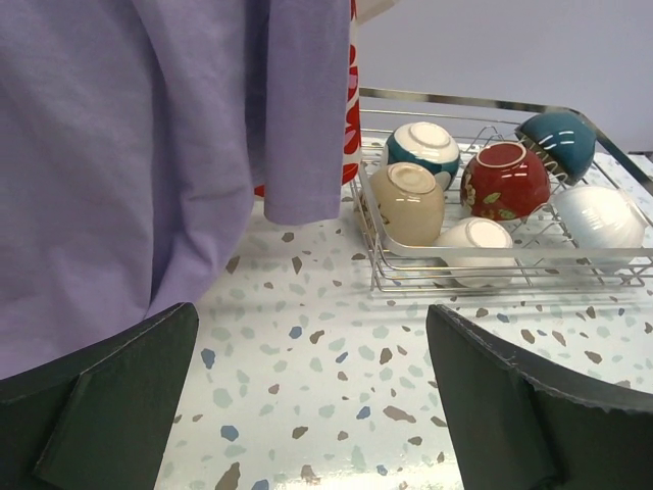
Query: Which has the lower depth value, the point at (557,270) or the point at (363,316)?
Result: the point at (363,316)
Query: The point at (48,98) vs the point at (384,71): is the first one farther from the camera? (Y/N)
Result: N
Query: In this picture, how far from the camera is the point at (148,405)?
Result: about 4.2 inches
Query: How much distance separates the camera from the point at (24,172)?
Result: about 9.3 inches
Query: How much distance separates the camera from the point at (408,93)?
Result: about 22.8 inches
